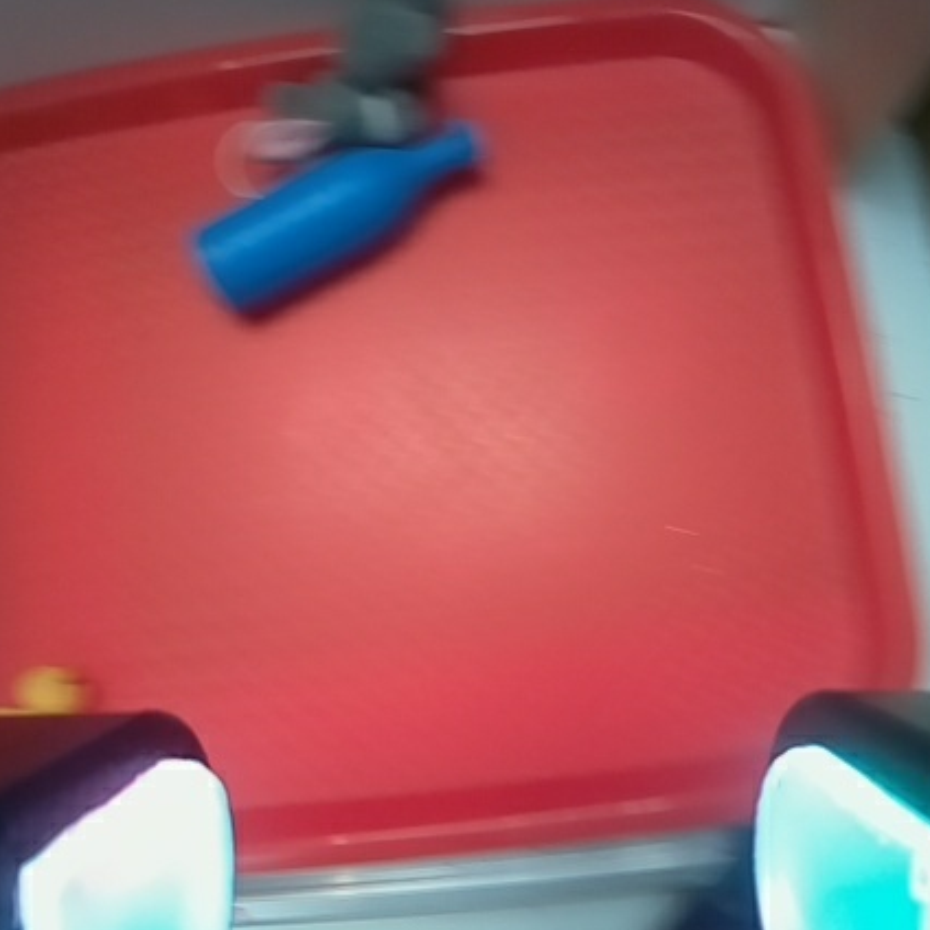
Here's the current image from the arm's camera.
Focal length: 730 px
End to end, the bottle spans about twelve centimetres.
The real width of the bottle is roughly four centimetres.
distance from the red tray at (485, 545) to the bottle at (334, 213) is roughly fourteen centimetres
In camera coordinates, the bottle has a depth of twenty-seven centimetres.
